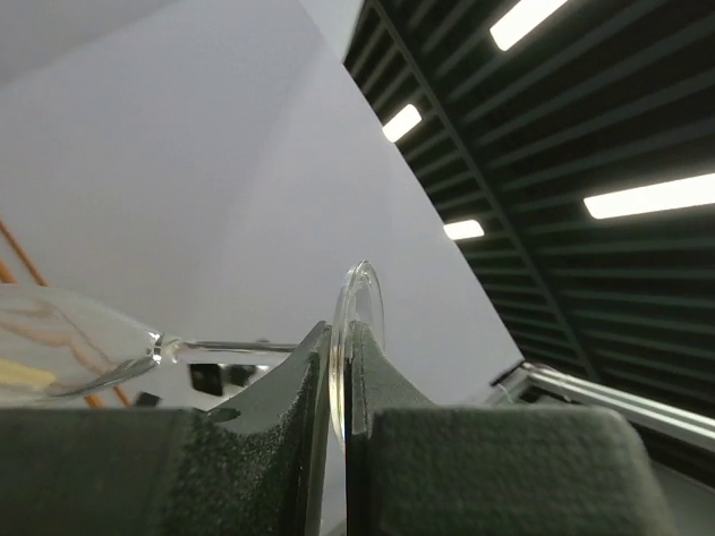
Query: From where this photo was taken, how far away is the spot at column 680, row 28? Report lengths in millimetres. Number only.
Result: 1300
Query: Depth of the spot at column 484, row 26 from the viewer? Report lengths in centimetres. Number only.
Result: 188.2
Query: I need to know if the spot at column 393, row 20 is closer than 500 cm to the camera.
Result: yes
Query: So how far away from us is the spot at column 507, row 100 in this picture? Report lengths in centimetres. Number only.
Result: 202.1
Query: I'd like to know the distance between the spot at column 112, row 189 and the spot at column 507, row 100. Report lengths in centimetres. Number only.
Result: 176.8
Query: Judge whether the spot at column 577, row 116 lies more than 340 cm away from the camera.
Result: no
